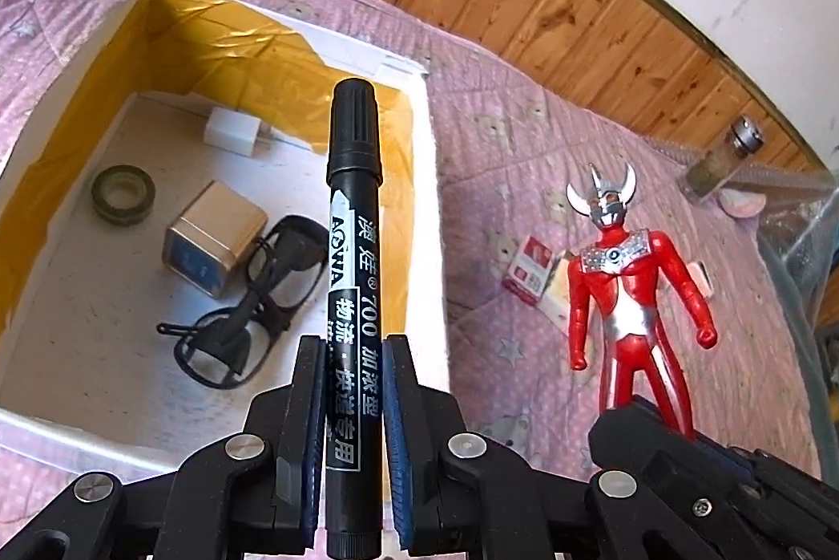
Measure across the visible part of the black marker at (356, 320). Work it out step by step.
Actual size ≈ 1.3 cm
Edge pixels: (327, 320), (381, 320)
Size in pixels = 381 - 327 = 54 px
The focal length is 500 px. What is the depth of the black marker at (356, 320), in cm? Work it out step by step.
Depth = focal length · actual size / size in pixels = 500 · 1.3 / 54 = 12.0 cm
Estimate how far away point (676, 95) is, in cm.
70.0
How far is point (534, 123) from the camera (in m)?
0.627
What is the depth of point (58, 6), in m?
0.426
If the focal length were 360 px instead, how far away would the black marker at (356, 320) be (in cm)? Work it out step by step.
Depth = focal length · actual size / size in pixels = 360 · 1.3 / 54 = 8.7 cm
